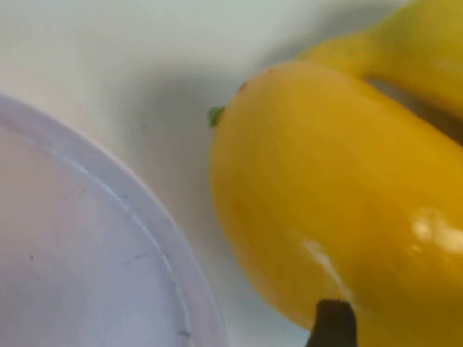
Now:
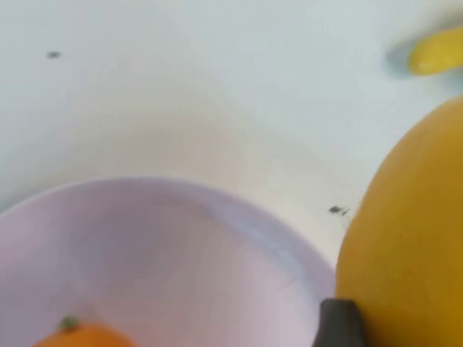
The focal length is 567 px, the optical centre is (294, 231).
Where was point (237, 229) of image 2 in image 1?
[88, 158]
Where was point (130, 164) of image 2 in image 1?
out of view
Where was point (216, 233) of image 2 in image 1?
[59, 160]
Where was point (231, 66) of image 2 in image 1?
out of view
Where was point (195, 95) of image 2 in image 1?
out of view
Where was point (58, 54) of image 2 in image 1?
out of view
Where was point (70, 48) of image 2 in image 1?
out of view
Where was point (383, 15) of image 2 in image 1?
out of view
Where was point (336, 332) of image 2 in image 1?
on the gripper
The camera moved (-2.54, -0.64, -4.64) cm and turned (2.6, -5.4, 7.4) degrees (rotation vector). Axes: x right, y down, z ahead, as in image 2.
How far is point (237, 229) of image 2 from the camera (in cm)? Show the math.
Match in image 1: (88, 158)
Lens distortion: small
Without the rotation = (88, 158) rotated by (-2.6, 5.4, -7.4) degrees = (141, 209)
Parallax in x = 141 - 237 = -96 px
Pixels from centre = 141 - 294 = -153 px
Depth = (focal length * move right - pixels from centre * move ahead) / parallax = (567 * (-2.54) - (-153) * (-4.64)) / (-96) = (-1440.18 - 709.92) / (-96) = -2150.1 / (-96) = 22.4 cm
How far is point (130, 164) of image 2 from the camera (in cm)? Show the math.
Match in image 1: out of view, so can't triangulate
Depth by eye ~ 23.0 cm
